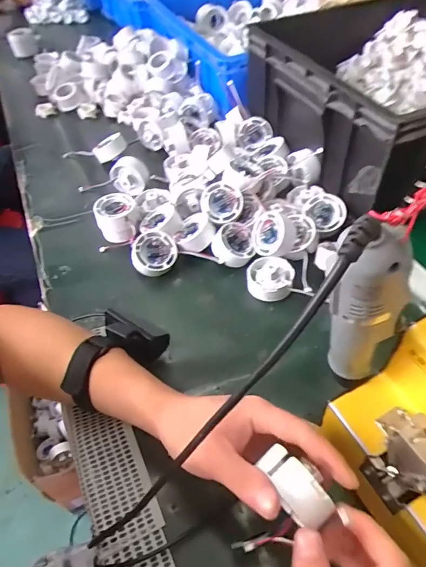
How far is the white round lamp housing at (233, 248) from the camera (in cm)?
52.1
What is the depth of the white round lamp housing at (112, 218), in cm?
55.8
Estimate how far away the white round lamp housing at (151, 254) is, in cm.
52.0
